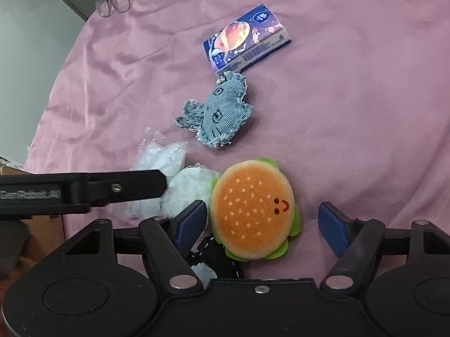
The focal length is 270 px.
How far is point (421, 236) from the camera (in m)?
0.073
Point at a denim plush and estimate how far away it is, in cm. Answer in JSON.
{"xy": [218, 115], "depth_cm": 19.7}
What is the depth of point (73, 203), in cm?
10.8
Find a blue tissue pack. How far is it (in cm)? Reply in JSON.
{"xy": [245, 42], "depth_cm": 21.9}
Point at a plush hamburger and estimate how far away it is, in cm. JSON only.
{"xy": [254, 209], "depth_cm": 14.2}
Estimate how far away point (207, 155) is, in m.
0.207
